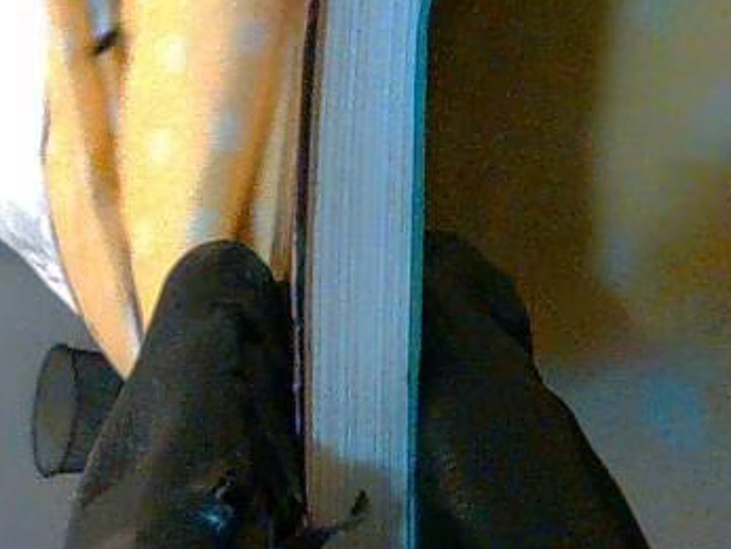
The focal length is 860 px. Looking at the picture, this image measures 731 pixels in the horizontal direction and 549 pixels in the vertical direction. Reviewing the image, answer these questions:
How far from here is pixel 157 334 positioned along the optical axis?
0.251 feet

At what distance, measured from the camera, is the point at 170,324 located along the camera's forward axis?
7.5 cm

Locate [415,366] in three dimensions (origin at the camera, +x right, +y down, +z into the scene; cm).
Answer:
(0.4, 0.7, 6.9)

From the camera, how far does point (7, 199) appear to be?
654mm

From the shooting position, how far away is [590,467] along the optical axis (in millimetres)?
67

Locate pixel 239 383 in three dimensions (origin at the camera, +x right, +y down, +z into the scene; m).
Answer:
(-0.010, 0.009, 0.069)

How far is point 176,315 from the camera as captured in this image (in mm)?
76

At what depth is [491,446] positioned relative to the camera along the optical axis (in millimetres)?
65

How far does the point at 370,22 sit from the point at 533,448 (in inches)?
1.42

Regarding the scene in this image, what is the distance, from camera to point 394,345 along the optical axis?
0.07 meters

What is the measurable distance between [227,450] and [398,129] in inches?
1.13

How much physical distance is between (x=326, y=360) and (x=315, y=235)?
0.01 metres

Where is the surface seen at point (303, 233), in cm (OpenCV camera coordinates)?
(-0.5, -0.3, 7.1)

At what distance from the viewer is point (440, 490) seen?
2.52 inches

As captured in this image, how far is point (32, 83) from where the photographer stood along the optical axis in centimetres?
55.1
